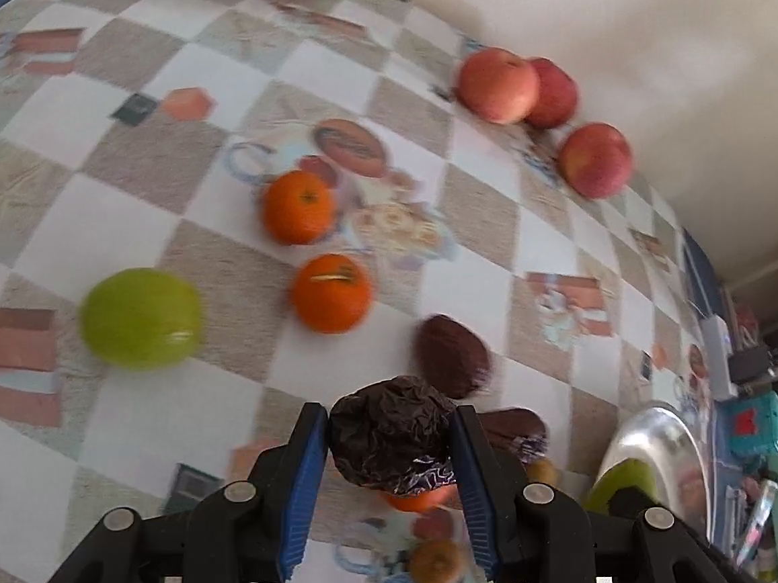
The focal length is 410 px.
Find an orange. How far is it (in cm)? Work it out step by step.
Pixel: (333, 289)
Opposite edges: (297, 313), (367, 274)
Size in pixels = √((367 − 297)² + (313 − 274)²) = 80 px
Actual size ≈ 3.5 cm
Distance = focal length × actual size ÷ size in pixels = 410 × 3.5 ÷ 80 = 17.9 cm
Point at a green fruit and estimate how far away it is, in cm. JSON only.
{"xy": [139, 319], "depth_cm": 12.6}
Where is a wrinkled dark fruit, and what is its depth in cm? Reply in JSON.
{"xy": [389, 443], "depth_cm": 11.0}
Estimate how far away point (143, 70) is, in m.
0.192
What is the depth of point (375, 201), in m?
0.239
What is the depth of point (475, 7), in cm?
37.5
